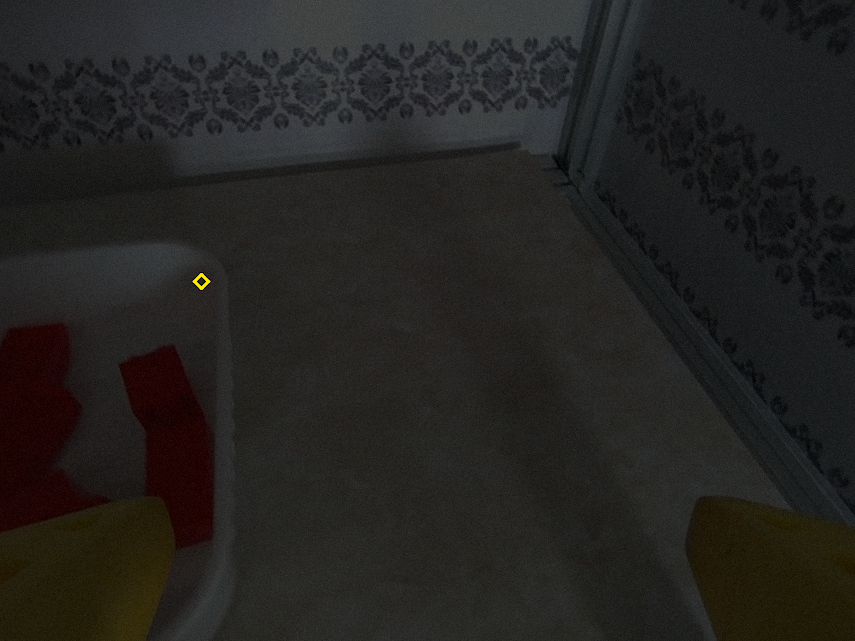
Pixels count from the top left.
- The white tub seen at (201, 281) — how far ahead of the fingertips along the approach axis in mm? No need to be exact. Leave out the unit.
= 240
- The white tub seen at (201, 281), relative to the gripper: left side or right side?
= left
